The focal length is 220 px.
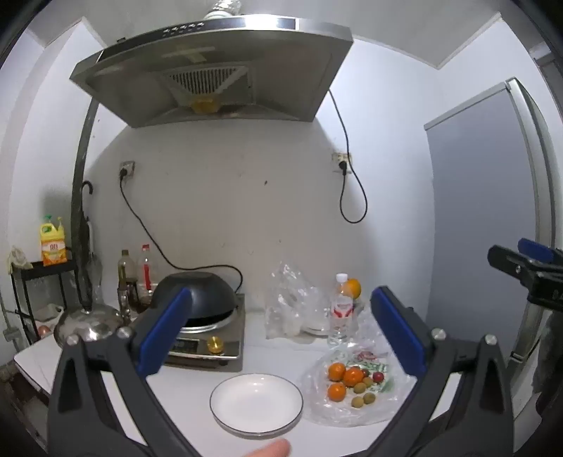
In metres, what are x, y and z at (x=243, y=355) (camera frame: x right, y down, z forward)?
(-0.100, 0.359, 0.521)

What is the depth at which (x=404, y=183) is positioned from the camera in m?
0.923

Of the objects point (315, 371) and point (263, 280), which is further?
point (263, 280)

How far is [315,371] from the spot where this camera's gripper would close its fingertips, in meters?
0.377

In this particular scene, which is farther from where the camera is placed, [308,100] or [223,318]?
[308,100]

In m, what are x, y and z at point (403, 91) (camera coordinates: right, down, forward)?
(0.737, -0.807, 0.933)

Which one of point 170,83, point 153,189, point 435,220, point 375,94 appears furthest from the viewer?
point 375,94

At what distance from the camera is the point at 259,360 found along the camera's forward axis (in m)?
0.500

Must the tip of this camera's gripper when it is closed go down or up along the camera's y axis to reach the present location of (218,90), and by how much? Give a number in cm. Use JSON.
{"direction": "up", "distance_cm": 53.3}

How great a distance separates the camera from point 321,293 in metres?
0.626

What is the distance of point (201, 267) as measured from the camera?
851 millimetres

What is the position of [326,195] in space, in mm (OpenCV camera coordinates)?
(198, -132, 892)

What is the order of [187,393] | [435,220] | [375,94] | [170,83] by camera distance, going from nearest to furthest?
[187,393]
[170,83]
[435,220]
[375,94]

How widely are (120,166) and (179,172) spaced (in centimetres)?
35.3

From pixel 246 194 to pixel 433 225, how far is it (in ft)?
3.163

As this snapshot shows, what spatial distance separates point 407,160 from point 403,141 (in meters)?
0.104

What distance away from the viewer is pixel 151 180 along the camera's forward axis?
832 mm

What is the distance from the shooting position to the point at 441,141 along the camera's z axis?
0.632 metres

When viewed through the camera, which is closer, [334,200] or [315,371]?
[315,371]

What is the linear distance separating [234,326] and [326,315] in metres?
0.283

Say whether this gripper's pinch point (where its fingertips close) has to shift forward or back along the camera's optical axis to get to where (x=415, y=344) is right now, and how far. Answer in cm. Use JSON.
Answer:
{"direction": "back", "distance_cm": 6.4}

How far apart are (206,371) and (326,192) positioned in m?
0.787

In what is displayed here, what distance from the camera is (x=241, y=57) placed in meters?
0.506

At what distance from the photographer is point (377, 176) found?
911 mm

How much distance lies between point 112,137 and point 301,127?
3.228 ft

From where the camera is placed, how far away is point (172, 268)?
0.837 metres

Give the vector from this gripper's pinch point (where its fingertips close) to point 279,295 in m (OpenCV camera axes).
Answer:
(-0.001, 0.170, 0.497)
